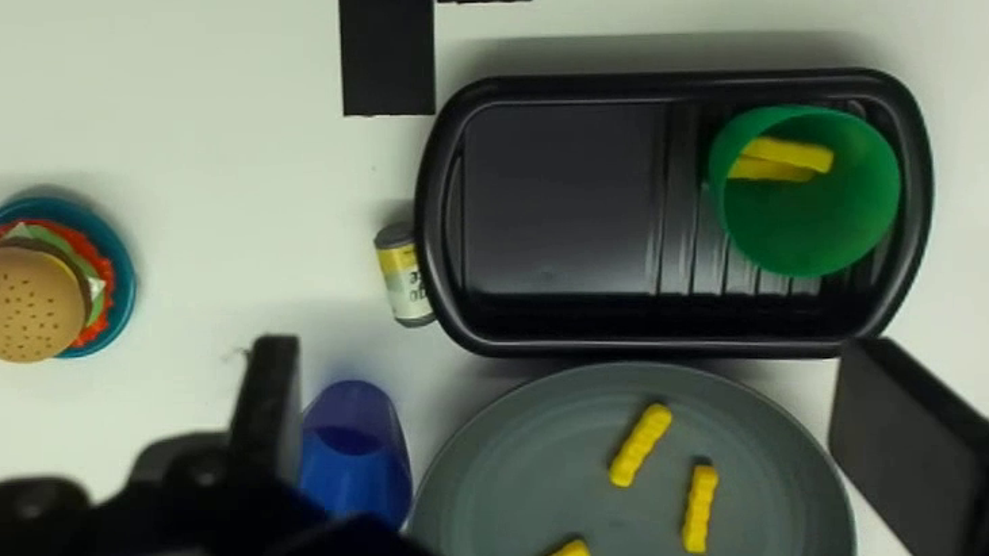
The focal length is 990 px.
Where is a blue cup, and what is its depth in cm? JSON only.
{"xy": [352, 480], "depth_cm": 51.8}
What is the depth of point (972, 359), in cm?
55.2
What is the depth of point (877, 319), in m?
0.52
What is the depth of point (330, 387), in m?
0.60
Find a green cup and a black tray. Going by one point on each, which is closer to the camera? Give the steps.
Green cup: pixel (804, 227), depth ~ 48.7 cm
Black tray: pixel (581, 261), depth ~ 55.3 cm
Depths: 48.7 < 55.3
Closer: green cup
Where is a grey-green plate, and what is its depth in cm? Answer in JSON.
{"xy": [521, 494], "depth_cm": 60.2}
